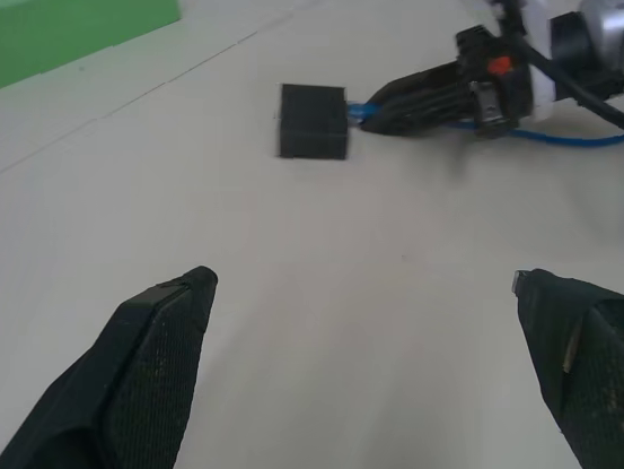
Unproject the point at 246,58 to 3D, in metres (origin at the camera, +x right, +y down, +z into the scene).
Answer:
(-0.053, -0.144, 0.372)

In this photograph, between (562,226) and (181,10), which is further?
(181,10)

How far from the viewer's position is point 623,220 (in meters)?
0.257

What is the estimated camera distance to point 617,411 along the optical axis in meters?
0.064

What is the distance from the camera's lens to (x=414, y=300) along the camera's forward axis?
213 millimetres

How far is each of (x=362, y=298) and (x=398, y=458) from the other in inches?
2.87

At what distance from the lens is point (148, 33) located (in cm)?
39.7

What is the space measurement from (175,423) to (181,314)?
0.062 ft

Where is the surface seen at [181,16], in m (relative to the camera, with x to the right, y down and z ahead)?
(-0.121, -0.202, 0.421)

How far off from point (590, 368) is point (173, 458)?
72mm

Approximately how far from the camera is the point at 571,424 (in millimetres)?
75

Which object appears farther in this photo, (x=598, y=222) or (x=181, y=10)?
(x=181, y=10)

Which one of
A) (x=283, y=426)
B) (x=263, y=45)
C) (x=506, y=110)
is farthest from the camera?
(x=263, y=45)

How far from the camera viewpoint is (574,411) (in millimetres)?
74

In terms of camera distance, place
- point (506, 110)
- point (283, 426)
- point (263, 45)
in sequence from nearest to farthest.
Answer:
1. point (283, 426)
2. point (506, 110)
3. point (263, 45)

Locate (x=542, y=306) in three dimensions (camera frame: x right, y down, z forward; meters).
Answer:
(0.046, 0.014, 0.086)

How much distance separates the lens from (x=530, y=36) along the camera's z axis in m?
0.223

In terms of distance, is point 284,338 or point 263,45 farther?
point 263,45

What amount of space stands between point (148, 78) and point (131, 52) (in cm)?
4.7

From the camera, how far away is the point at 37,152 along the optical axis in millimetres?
288

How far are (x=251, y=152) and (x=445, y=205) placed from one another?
4.94 inches

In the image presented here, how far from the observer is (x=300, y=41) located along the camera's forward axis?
398 mm

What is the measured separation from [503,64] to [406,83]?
66 mm
